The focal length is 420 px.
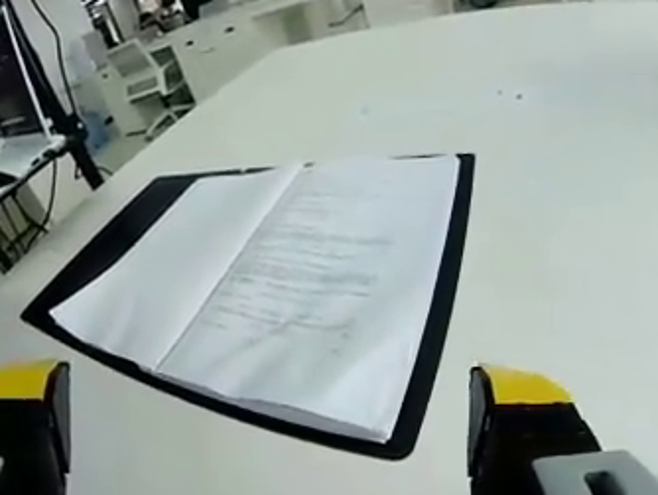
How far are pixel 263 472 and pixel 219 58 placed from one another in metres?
2.863

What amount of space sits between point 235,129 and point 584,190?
22.46 inches

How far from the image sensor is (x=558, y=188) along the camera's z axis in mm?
339

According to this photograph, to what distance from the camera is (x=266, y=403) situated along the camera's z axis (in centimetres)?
25.1

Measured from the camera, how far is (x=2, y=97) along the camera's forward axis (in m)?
0.568

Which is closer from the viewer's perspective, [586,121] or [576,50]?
[586,121]

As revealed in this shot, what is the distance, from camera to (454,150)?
0.436 meters

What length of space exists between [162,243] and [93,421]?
0.766 feet

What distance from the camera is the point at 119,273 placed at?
0.434 m

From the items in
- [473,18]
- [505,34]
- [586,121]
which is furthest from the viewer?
[473,18]

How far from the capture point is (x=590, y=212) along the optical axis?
0.998ft

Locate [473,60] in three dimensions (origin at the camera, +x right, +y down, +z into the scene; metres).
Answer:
(0.259, -0.308, 0.634)

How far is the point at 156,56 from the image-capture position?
299.1 cm

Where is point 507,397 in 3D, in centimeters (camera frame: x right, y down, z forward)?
(6.0, 5.0, 12.3)

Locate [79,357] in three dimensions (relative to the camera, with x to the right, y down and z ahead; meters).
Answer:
(-0.233, 0.115, 0.341)

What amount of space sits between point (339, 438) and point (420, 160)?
301 mm

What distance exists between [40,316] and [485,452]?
0.493 m

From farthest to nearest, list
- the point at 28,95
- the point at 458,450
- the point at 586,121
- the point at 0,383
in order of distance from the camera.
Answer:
the point at 28,95 > the point at 586,121 > the point at 458,450 > the point at 0,383

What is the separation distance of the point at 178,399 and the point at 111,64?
3671 mm

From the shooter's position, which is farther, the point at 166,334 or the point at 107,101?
the point at 107,101

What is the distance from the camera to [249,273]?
363 mm

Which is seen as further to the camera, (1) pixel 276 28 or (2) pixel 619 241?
(1) pixel 276 28

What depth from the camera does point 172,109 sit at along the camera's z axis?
323.8 cm
